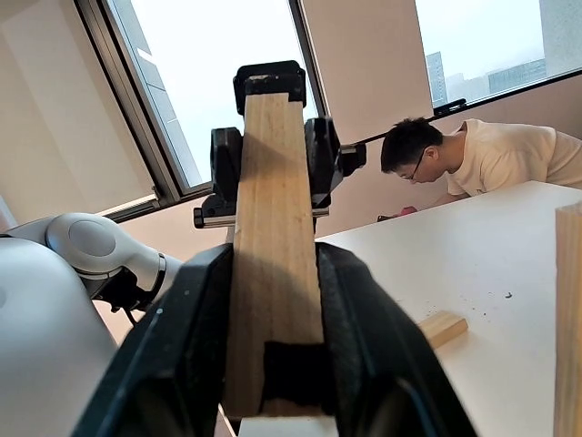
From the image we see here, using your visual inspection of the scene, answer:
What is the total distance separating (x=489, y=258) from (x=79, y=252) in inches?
24.49

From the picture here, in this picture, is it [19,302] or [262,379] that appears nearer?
[262,379]

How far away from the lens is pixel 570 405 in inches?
5.65

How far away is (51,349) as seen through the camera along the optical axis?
201 millimetres

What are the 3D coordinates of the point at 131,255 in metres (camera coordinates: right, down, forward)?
(-0.174, 0.024, 0.311)

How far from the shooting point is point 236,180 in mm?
119

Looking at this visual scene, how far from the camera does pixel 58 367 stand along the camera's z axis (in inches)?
7.91

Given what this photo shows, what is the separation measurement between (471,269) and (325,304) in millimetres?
527

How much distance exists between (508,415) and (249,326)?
1.086ft

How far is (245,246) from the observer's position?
9.2 cm

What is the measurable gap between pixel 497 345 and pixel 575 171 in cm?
85.9

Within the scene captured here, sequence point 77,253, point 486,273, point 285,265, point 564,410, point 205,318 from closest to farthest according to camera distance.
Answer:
1. point 205,318
2. point 285,265
3. point 564,410
4. point 77,253
5. point 486,273

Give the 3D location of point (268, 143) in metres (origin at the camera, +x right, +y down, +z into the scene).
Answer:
(-0.008, -0.039, 0.118)

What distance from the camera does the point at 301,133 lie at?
0.395 ft

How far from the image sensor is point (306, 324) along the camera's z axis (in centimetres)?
7.8

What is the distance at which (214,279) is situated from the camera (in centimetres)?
7.1

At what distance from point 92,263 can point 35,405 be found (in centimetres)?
13.0

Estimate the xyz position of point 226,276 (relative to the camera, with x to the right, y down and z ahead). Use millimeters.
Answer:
(-17, 12, 81)

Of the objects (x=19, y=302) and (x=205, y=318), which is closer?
(x=205, y=318)

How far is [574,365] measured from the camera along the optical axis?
13.8 centimetres

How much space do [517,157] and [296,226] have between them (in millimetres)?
1054

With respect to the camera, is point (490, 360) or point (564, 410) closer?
point (564, 410)

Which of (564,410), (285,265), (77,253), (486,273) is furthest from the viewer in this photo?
(486,273)
